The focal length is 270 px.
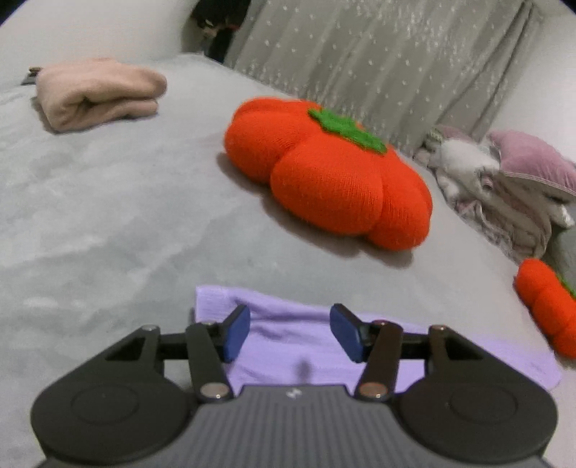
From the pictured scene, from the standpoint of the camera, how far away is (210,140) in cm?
40.1

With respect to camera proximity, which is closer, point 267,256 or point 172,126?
point 267,256

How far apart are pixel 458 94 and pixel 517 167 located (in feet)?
5.290

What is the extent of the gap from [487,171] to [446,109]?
5.190ft

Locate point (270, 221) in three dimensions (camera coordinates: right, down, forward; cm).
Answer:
(-2.8, -2.9, 30.4)

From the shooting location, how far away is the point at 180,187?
280 millimetres

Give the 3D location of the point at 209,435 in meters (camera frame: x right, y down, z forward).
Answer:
(-0.018, 0.040, 0.044)

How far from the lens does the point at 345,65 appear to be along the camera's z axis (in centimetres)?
175.4

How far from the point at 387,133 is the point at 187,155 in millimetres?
2097

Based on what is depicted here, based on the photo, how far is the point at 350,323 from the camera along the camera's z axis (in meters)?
0.110

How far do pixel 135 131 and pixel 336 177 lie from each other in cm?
30.8

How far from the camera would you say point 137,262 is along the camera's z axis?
0.187 m

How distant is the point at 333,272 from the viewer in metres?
0.286

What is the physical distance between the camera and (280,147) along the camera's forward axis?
0.308 meters

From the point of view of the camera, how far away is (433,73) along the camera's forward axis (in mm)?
1642

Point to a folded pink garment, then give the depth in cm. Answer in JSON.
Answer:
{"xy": [97, 92], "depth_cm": 27.1}

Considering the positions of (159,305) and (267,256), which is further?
(267,256)

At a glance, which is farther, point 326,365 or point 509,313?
point 509,313
